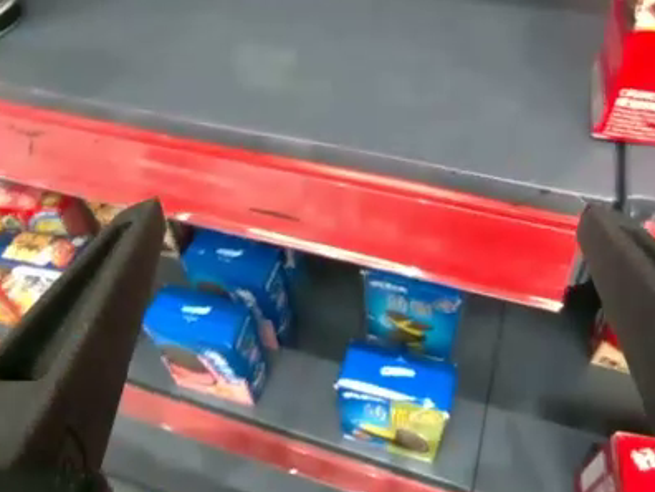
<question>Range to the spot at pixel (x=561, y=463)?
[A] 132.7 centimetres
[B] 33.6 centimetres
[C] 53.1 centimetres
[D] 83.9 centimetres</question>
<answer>C</answer>
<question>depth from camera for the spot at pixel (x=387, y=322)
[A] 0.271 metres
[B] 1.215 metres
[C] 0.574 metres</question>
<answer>C</answer>
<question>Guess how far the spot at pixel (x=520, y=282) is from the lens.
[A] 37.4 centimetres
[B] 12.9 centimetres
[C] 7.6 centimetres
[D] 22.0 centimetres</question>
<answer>D</answer>
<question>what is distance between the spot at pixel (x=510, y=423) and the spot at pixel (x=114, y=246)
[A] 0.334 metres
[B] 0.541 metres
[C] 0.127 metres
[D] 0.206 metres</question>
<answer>B</answer>
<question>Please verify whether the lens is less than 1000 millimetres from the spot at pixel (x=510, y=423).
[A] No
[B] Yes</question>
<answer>B</answer>
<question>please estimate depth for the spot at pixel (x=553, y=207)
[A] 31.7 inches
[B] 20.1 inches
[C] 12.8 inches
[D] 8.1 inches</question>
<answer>D</answer>
